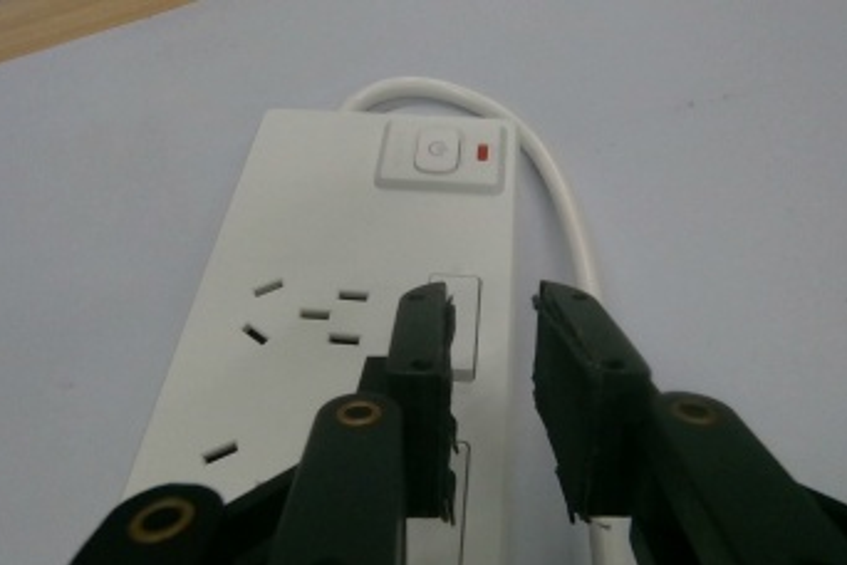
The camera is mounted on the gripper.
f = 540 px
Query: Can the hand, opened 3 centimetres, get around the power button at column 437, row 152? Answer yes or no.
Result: yes
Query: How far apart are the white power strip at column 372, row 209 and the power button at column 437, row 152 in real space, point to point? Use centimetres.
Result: 2.8
